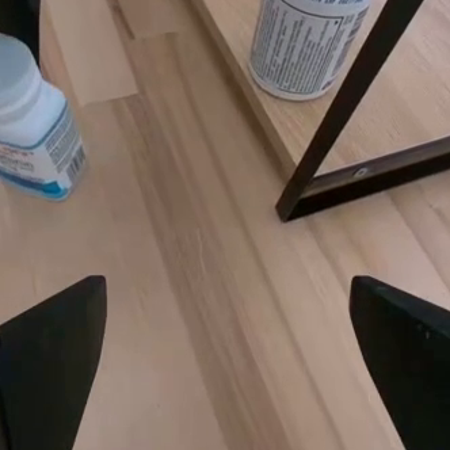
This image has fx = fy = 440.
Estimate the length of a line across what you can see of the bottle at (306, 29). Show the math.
Actual span ≈ 4.7 cm
Opposite edges: (259, 19), (353, 39)
Span in the image = √((353 − 259)² + (39 − 19)²) = 96 px
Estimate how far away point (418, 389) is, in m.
0.081
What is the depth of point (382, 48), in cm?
14.3
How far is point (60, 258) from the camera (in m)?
0.240
